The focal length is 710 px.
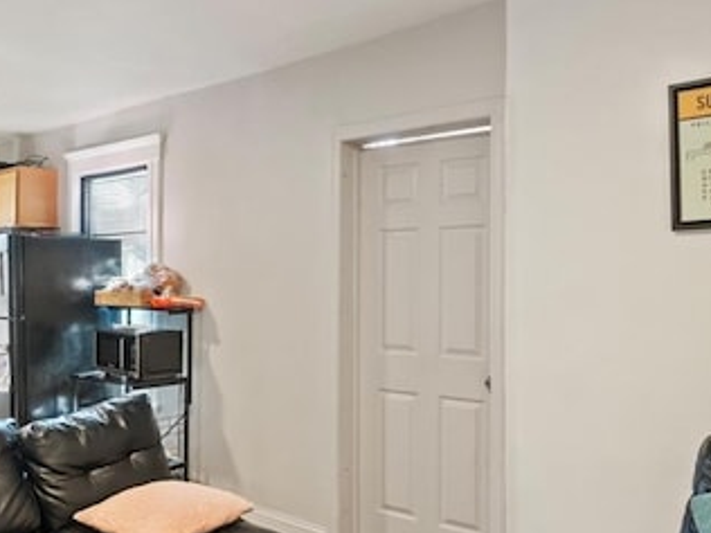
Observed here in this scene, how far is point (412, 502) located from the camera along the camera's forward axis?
3.60 meters

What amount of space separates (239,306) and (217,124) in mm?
1085

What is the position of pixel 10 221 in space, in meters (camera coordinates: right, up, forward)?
(-2.55, 0.33, 4.97)

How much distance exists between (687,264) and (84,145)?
3.97 metres

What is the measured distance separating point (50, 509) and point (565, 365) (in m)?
2.07

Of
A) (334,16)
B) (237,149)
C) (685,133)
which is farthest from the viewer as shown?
(237,149)

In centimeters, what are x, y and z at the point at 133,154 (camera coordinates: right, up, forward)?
(-148, 74, 458)

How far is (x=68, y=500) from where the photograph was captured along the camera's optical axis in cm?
259

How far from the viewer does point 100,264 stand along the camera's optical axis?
179 inches

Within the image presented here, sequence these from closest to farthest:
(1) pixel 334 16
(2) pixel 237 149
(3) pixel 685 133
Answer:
1. (3) pixel 685 133
2. (1) pixel 334 16
3. (2) pixel 237 149

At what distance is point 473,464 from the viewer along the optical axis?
11.2 feet

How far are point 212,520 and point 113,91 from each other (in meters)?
2.81

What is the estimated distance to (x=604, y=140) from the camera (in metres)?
2.85

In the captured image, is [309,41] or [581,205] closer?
[581,205]

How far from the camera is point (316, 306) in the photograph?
369 cm

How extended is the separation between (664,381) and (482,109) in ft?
4.29

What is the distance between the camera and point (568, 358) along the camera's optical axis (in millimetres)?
2925

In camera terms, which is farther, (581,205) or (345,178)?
(345,178)

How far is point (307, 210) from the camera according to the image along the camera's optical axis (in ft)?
12.2

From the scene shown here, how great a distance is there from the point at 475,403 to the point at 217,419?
1537 mm

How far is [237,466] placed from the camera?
400 centimetres

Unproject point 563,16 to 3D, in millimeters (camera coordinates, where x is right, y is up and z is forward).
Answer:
(787, 968, 2943)

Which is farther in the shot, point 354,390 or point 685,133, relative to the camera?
point 354,390
